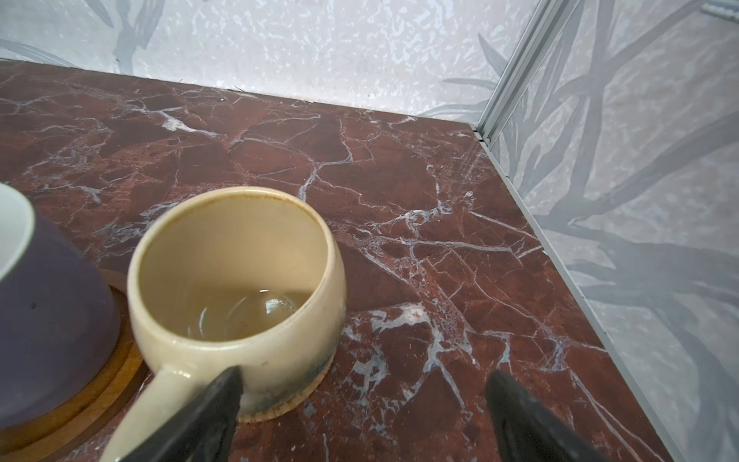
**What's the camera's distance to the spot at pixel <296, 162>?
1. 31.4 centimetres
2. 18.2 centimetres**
1

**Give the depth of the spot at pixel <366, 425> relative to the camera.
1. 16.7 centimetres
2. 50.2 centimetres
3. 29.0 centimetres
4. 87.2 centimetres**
1

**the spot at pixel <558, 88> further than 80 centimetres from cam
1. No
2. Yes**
1

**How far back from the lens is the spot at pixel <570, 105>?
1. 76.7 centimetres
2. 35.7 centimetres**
2

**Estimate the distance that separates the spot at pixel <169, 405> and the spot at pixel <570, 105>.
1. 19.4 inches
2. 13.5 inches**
1

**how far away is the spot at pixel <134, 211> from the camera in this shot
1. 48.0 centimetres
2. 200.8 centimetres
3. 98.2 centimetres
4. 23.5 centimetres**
4

